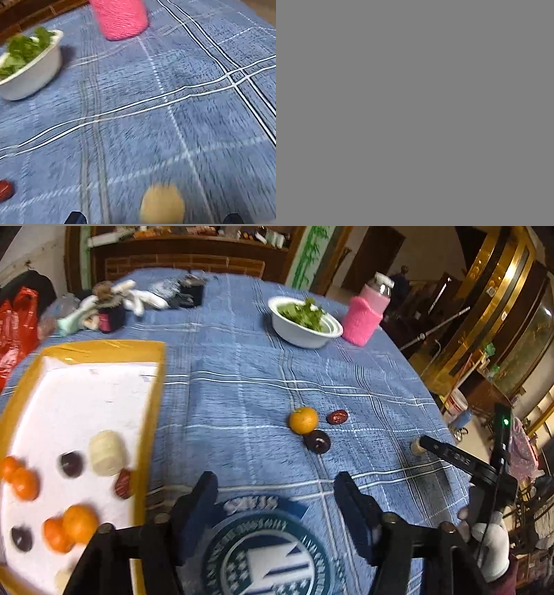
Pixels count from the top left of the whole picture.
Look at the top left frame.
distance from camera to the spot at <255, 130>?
Around 16.8 centimetres
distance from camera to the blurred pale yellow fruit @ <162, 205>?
Around 13.4 centimetres
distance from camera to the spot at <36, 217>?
Around 17.2 centimetres
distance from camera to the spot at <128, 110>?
Around 23.2 centimetres
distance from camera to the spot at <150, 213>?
Around 13.4 centimetres
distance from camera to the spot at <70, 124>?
Around 24.4 centimetres
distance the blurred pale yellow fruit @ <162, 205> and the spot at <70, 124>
Around 14.6 centimetres
